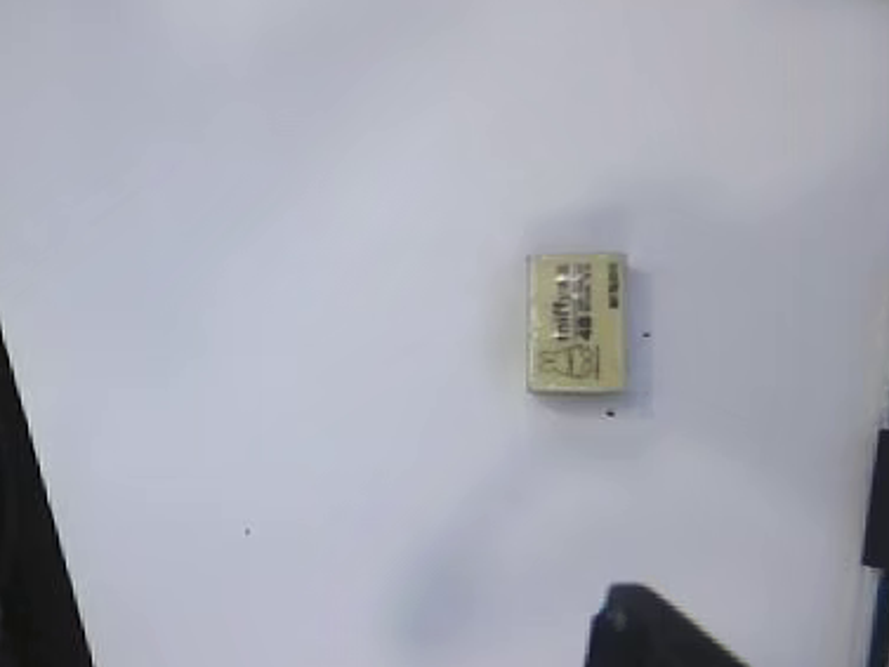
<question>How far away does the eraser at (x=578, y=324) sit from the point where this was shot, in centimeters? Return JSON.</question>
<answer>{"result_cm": 26.2}</answer>
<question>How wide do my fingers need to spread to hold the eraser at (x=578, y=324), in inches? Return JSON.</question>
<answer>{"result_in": 0.8}</answer>
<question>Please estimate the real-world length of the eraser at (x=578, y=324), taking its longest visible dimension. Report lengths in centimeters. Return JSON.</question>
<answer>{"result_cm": 3.2}</answer>
